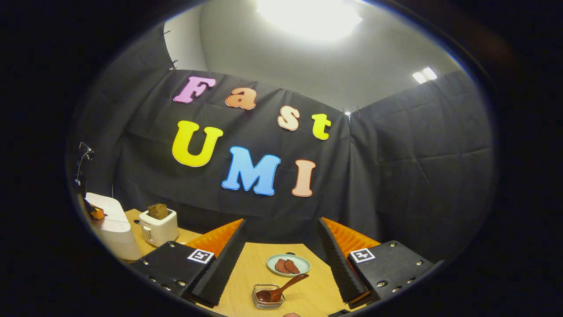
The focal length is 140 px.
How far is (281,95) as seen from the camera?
1091 mm

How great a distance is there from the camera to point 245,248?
586 mm

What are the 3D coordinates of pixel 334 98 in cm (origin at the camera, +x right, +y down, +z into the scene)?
(95.2, -127.1, 221.0)

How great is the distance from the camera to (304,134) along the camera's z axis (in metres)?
1.04

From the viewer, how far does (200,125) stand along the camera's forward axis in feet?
2.62

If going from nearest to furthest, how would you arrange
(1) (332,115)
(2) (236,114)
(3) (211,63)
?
(2) (236,114)
(1) (332,115)
(3) (211,63)

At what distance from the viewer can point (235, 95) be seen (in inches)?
36.75

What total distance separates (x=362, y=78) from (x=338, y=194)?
2.00m

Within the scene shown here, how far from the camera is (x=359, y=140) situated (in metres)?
1.04

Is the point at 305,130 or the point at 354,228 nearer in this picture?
the point at 354,228

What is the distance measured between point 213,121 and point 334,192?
1.01 meters

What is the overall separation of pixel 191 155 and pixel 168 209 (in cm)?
41.2

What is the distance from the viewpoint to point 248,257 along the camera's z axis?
494 millimetres

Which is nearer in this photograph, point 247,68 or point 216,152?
point 216,152

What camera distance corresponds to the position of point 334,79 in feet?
5.98

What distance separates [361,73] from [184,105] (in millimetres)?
2273

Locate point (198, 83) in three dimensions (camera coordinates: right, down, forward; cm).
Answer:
(-65.2, -67.4, 79.7)

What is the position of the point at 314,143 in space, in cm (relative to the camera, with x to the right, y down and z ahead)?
(24.7, -14.4, 105.3)

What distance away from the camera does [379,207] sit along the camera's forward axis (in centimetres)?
68.2

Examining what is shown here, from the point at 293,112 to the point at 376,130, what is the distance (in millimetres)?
690

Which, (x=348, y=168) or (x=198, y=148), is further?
(x=348, y=168)

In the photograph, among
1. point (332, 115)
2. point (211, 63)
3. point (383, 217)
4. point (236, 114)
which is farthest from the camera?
point (211, 63)

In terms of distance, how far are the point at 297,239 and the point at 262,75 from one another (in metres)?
2.67
